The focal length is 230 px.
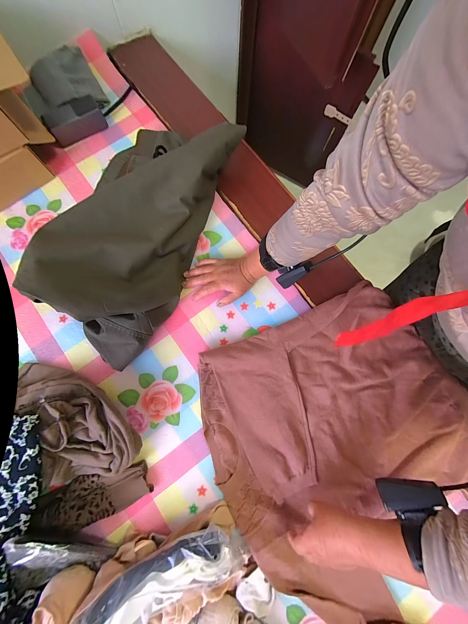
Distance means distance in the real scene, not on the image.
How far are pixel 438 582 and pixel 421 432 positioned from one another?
0.891 feet

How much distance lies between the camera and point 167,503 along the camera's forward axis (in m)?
0.438

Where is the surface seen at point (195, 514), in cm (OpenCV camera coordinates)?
(-7.3, 38.4, 42.9)

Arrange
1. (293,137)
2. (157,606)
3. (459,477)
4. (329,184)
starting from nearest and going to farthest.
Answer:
(329,184), (157,606), (459,477), (293,137)

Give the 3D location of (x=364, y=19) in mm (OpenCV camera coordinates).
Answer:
(312, -699, 541)

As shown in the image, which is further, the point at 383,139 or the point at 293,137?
the point at 293,137

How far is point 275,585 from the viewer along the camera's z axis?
1.282 ft

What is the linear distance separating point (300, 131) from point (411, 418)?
1631 mm

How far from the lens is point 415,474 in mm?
427

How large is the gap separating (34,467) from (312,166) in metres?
1.514

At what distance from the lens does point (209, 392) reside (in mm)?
468

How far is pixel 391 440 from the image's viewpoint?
44.5 centimetres

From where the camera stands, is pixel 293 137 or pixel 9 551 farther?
pixel 293 137

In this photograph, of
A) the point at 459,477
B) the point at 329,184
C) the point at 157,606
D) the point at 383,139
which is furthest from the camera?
the point at 459,477

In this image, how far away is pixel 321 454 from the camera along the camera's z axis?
0.451 meters

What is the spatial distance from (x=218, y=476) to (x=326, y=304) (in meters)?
0.414

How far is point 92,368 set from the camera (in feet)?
1.557

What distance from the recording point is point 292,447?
438 millimetres

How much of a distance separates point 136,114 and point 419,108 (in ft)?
2.274

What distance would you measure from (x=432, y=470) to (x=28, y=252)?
79.8cm

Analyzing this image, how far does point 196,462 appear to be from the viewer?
45.1 cm

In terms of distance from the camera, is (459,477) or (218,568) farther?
(459,477)

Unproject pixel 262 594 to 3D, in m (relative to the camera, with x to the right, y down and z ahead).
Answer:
(0.049, 0.479, 0.384)
